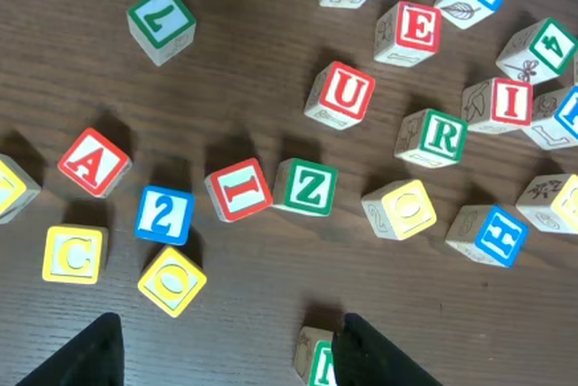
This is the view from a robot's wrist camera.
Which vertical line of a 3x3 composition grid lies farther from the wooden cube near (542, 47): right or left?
left
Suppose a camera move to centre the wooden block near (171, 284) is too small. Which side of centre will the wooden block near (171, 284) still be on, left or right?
left
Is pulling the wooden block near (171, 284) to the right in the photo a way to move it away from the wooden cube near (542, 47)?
no
